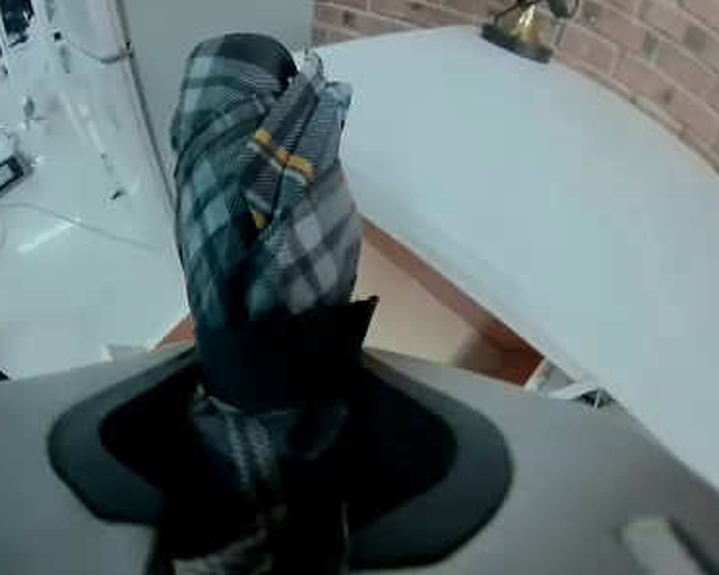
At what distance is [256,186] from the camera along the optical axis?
0.084m

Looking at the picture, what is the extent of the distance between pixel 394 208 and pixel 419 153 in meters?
0.051

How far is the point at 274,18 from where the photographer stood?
453mm

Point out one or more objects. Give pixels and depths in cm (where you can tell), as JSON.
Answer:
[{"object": "open drawer", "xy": [442, 297], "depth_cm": 36.5}, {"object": "folded plaid umbrella", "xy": [260, 182]}]

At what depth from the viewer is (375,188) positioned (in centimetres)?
13.7

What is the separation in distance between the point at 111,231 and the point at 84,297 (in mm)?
272

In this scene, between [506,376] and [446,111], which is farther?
[506,376]

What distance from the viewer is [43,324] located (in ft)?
2.045

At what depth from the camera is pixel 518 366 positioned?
0.997 feet

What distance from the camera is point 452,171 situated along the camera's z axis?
0.517 ft

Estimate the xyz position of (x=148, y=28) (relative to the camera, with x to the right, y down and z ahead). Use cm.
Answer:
(-32.8, -41.0, 27.0)

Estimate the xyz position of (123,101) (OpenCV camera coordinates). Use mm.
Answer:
(-401, -305, 329)

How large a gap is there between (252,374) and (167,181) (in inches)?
25.09

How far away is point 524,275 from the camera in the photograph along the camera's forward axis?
132 mm

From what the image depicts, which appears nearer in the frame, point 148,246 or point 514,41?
point 514,41

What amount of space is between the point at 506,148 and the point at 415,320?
230 millimetres

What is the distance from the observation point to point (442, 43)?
314 mm

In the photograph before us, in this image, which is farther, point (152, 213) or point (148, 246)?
point (148, 246)
